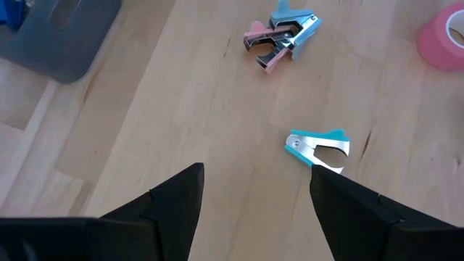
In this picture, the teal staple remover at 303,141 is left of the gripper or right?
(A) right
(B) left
A
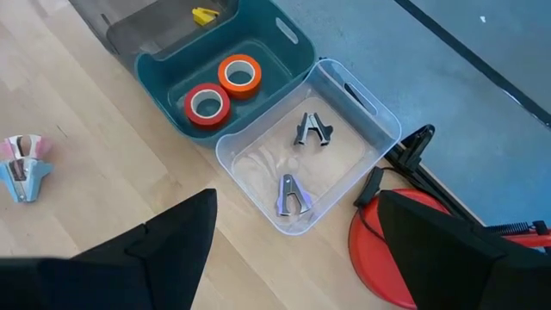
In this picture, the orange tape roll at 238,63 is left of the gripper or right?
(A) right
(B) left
B
